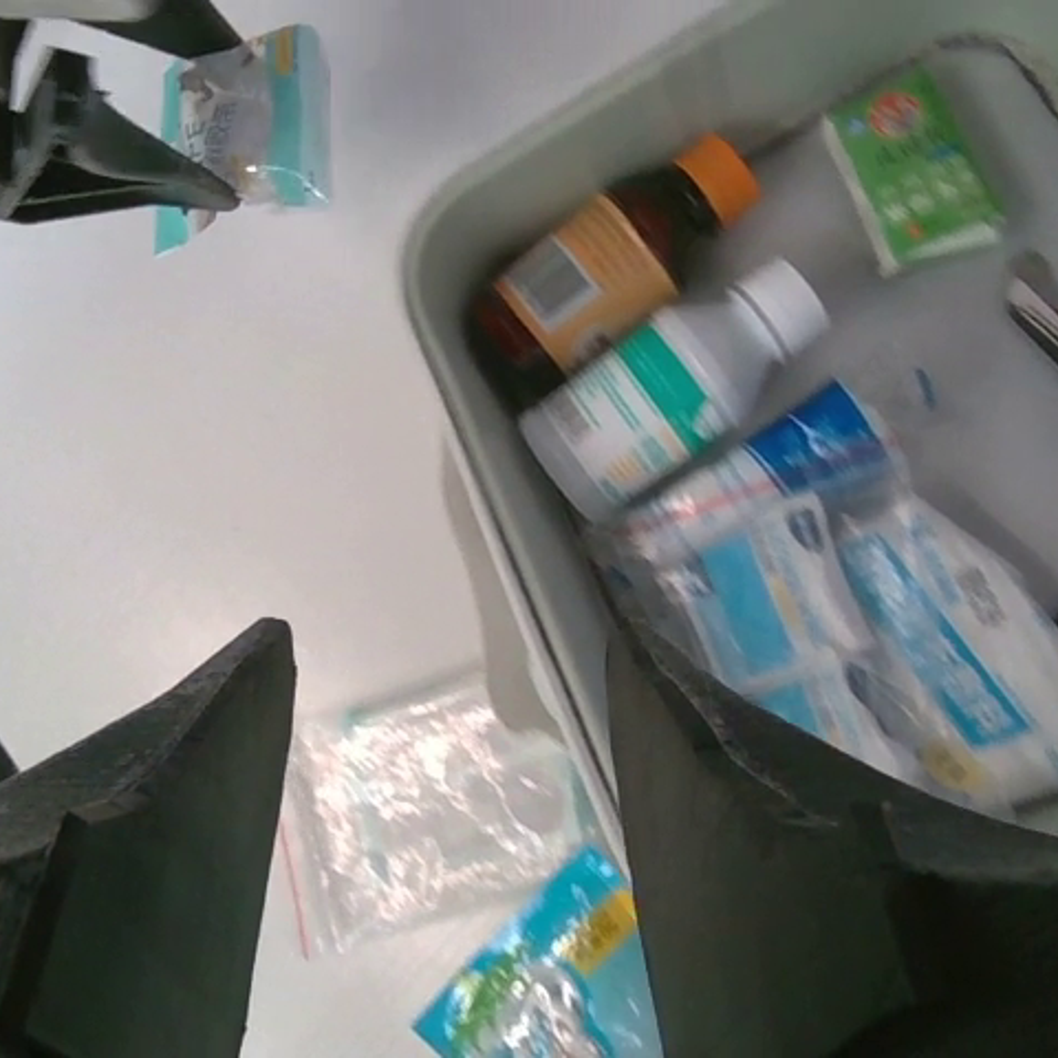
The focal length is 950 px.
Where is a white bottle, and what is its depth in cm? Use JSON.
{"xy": [662, 395], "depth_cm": 29.7}
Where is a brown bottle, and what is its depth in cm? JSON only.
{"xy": [591, 281], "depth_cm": 31.2}
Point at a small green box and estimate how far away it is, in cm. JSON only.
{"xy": [929, 208], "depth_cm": 29.5}
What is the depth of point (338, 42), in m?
0.425
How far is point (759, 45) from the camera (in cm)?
28.6
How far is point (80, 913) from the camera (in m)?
0.064
